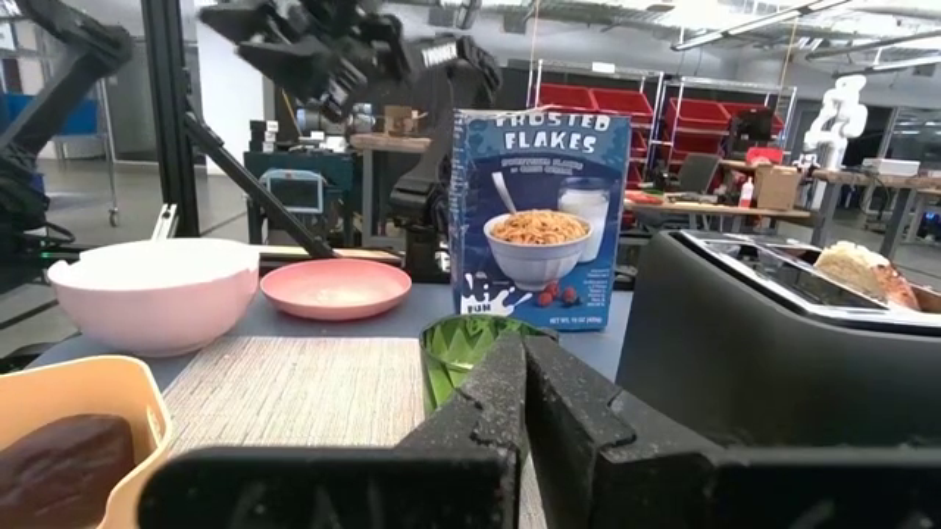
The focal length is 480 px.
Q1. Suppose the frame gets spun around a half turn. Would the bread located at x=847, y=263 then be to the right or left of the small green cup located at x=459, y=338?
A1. left

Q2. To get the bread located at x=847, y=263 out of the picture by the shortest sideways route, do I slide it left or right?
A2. right

